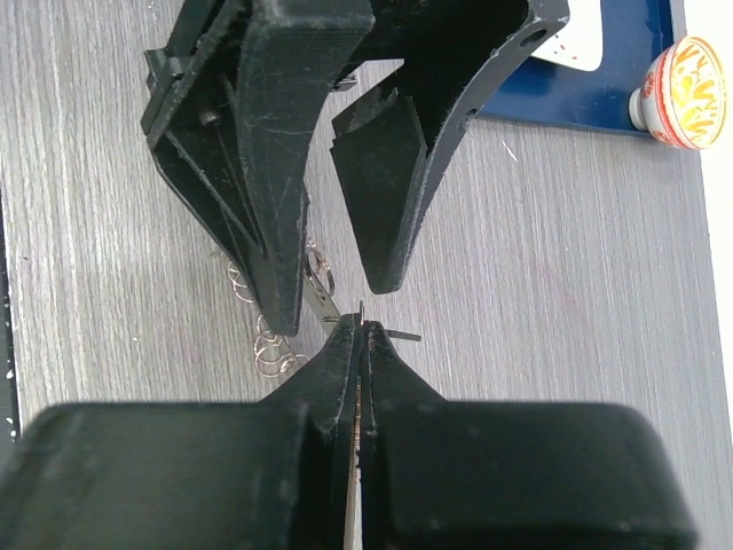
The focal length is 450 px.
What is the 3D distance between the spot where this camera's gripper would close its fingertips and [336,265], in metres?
0.173

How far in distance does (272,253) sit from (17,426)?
0.668 ft

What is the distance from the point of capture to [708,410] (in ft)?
1.712

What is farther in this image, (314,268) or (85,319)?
(314,268)

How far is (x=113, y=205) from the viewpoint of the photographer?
259mm

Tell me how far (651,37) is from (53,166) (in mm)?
603

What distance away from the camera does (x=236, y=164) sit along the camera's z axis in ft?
0.444

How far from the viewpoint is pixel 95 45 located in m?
0.259

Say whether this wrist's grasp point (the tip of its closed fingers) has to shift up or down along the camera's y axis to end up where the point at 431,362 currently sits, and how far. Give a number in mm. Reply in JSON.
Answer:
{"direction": "down", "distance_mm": 51}

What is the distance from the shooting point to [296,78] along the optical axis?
0.089 meters

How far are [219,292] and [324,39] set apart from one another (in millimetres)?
226

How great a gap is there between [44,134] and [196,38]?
0.624 feet

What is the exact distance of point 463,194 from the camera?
1.232 ft

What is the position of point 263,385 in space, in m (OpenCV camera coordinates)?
(-0.068, 0.072, 0.292)

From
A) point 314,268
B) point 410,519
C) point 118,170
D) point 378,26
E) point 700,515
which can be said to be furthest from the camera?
point 700,515

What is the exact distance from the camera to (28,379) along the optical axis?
9.28 inches

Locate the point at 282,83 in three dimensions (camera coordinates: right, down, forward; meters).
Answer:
(-0.017, -0.038, 0.088)

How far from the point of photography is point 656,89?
0.433 m

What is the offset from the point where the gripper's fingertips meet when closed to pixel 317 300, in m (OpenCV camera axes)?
(-0.032, 0.000, 0.161)

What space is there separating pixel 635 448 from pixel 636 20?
0.621 meters

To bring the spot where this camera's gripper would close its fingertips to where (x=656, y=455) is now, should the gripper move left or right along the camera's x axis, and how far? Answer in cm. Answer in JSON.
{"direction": "right", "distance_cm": 2.4}

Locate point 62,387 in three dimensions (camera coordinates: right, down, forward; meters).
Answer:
(-0.167, 0.062, 0.242)

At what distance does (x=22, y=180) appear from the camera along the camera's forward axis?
239 mm

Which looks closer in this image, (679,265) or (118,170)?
(118,170)

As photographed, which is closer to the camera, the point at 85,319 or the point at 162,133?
the point at 162,133

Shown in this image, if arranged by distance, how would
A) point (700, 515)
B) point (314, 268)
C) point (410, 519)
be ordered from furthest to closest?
1. point (700, 515)
2. point (314, 268)
3. point (410, 519)

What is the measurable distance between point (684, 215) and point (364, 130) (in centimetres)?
51.6
